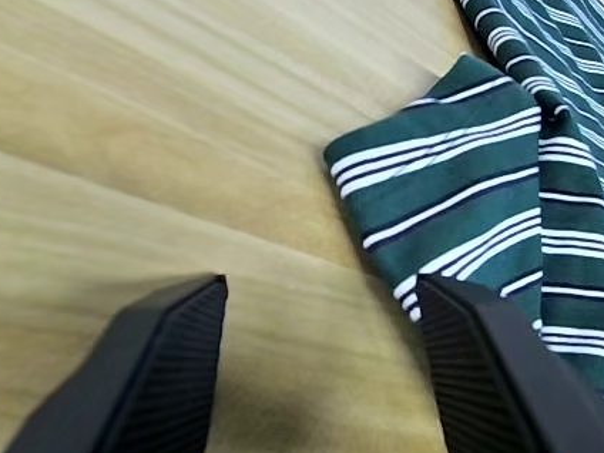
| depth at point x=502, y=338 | 6 centimetres |
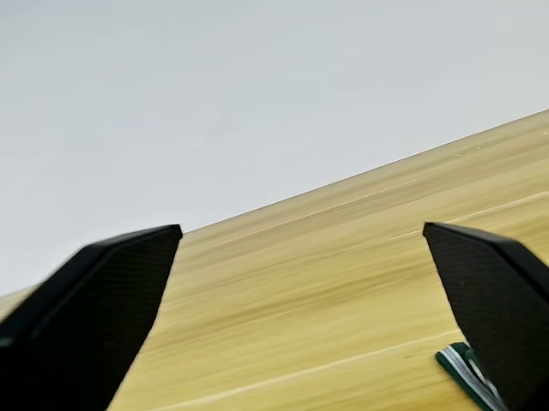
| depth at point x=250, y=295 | 37 centimetres |
